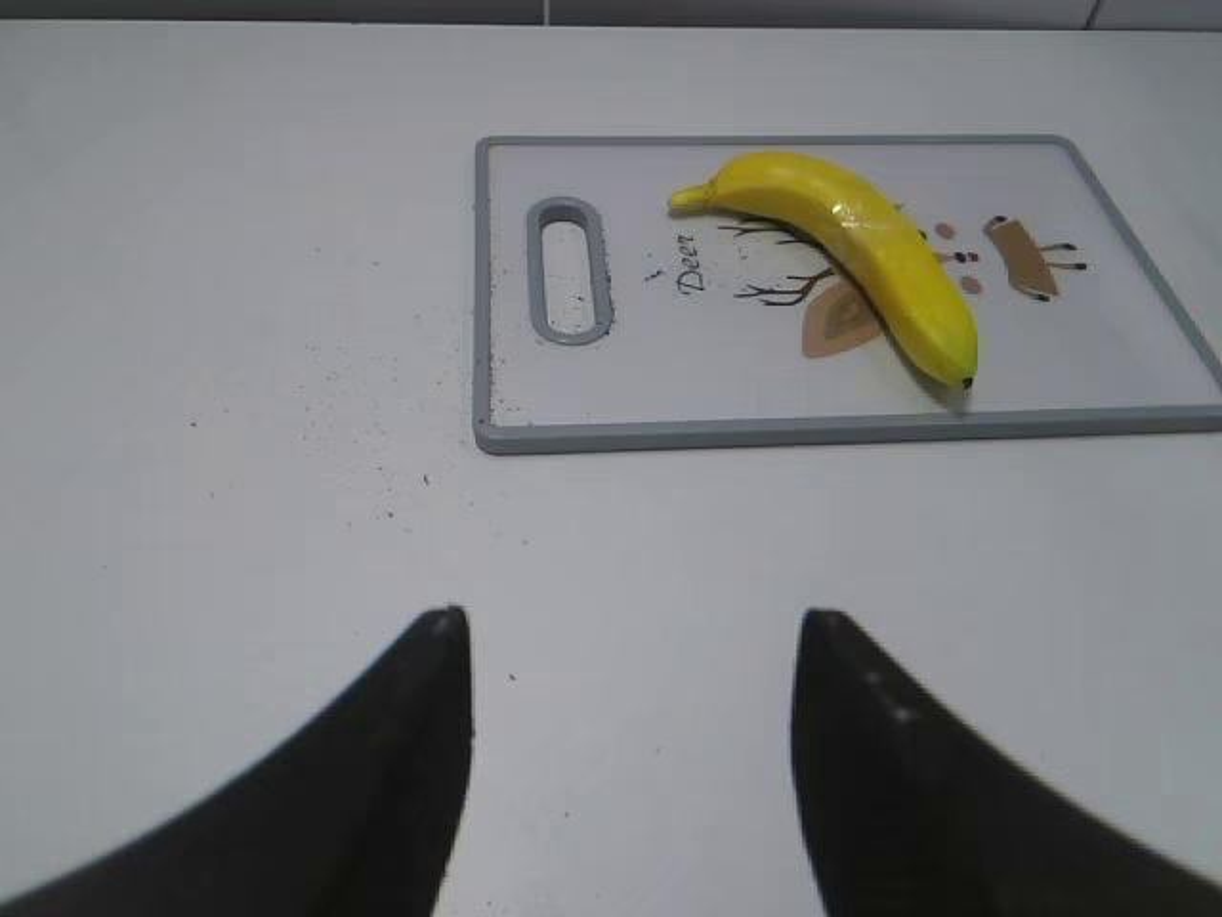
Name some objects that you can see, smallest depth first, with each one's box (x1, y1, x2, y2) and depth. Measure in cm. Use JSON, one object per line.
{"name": "yellow banana", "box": [670, 153, 978, 388], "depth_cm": 44.6}
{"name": "gray cutting board", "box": [474, 138, 1222, 453], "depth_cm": 45.4}

